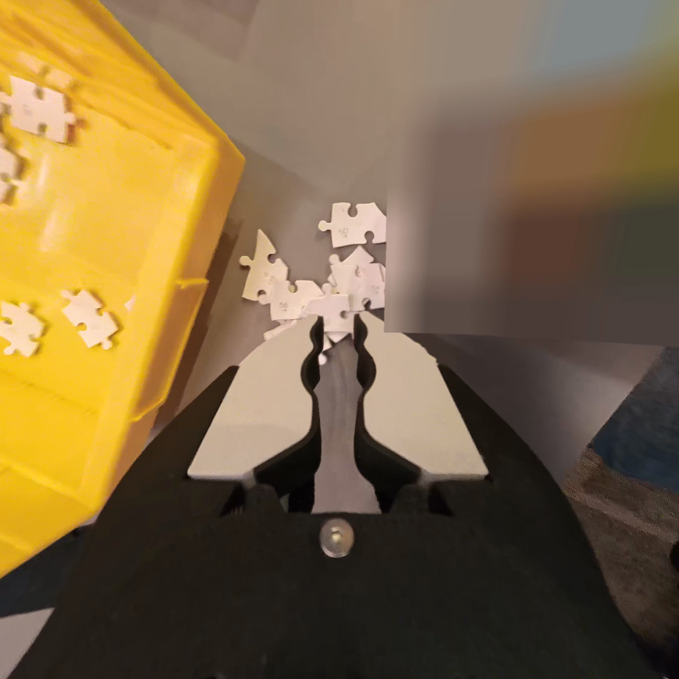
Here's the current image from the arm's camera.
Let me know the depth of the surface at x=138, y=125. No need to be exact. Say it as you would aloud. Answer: Fourteen centimetres
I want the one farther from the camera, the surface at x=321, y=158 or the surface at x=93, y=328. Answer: The surface at x=93, y=328
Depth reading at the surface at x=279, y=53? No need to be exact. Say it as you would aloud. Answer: Fifteen centimetres
